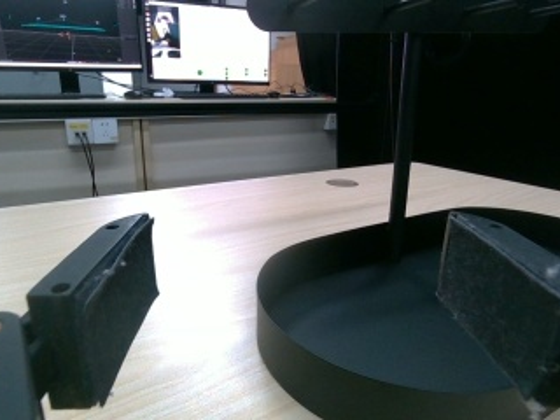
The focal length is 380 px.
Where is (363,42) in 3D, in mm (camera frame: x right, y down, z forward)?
(318, -643, 1476)

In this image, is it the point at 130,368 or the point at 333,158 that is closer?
the point at 130,368

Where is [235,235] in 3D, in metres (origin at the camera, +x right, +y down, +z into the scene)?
(-0.044, 0.025, 0.371)

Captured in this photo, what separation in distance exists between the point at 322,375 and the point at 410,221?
20.0 centimetres

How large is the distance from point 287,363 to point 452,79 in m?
1.218

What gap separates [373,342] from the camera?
21.5cm

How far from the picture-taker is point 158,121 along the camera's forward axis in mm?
1363

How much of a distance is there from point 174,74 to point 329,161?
2.634 feet

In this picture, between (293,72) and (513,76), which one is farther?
(293,72)

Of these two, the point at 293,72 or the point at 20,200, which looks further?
the point at 293,72

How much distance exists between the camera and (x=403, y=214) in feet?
0.979

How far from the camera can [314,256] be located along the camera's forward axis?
0.909 feet

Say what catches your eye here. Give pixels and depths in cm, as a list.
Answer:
- tray wall (301, 349): 16.4 cm

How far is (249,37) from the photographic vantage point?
1752mm

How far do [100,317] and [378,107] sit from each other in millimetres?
1531

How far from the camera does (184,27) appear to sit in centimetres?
162.9

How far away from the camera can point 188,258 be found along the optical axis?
31.8 centimetres

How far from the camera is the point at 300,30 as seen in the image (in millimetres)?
235
